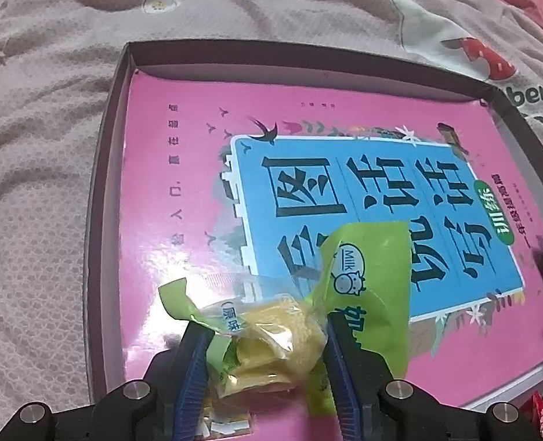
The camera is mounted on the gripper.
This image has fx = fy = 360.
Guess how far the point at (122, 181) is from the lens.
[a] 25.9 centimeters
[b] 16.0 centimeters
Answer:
[b] 16.0 centimeters
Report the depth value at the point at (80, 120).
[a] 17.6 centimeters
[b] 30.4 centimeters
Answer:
[a] 17.6 centimeters
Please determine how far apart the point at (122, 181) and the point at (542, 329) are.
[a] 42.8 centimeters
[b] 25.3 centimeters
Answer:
[b] 25.3 centimeters
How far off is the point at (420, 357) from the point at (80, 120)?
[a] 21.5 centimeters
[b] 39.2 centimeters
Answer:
[a] 21.5 centimeters
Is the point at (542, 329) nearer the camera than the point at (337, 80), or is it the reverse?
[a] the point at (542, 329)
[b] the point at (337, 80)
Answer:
[a] the point at (542, 329)
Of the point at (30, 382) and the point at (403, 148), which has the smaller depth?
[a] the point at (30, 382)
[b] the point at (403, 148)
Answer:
[a] the point at (30, 382)
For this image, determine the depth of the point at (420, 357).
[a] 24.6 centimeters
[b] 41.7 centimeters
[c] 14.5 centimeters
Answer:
[c] 14.5 centimeters
